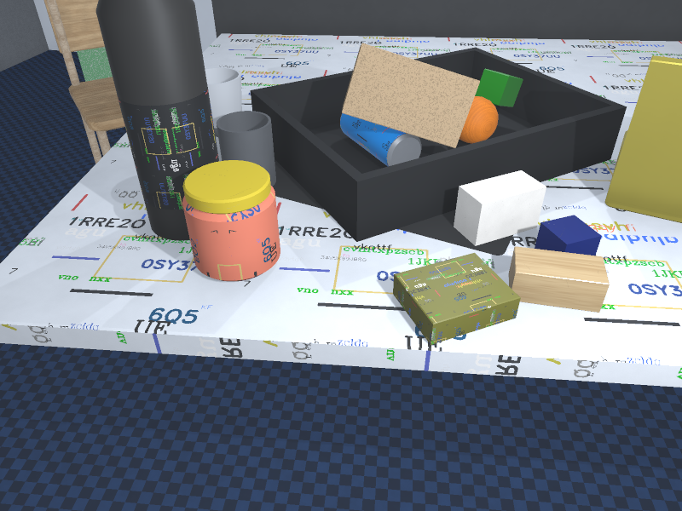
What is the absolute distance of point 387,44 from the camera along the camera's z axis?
3.946 feet

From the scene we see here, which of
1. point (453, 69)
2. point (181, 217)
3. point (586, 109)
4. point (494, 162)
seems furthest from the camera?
point (453, 69)

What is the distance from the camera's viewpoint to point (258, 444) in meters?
1.322

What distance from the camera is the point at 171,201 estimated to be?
0.587 m

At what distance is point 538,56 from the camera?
1127mm

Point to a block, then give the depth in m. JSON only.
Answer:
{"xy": [499, 207], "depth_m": 0.585}

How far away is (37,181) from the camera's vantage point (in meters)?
2.361

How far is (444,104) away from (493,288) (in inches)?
10.73

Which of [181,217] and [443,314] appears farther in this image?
[181,217]

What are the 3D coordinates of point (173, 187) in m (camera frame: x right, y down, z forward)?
(-0.173, -0.070, 0.578)

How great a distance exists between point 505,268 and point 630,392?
109.1cm

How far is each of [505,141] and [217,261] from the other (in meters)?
0.354

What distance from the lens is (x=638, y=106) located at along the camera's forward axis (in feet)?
1.769

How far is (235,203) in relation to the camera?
504mm

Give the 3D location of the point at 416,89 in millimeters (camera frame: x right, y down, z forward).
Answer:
(91, -199, 671)

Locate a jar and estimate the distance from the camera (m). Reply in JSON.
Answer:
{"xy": [232, 220], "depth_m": 0.510}

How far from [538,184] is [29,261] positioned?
21.59 inches

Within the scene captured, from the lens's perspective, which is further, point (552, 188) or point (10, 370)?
point (10, 370)

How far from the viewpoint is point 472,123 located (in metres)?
0.760

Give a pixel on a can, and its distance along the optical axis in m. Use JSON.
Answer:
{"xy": [382, 140], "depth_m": 0.716}
